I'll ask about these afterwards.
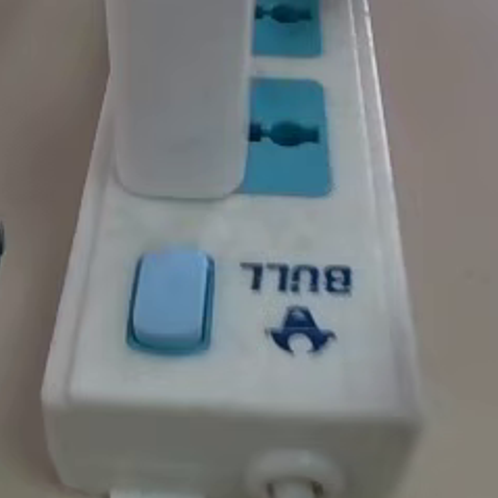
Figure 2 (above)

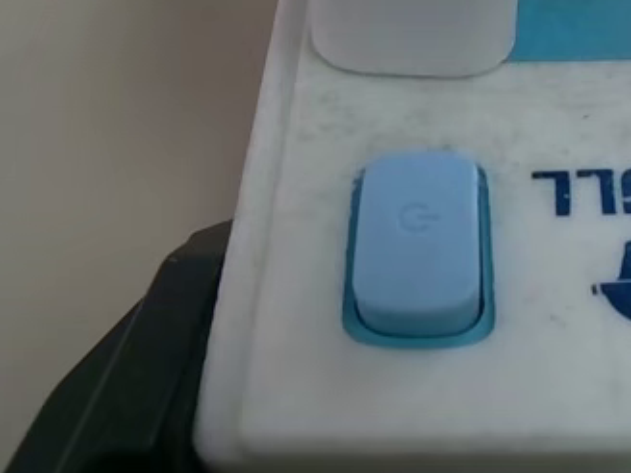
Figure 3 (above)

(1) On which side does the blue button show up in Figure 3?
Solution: right
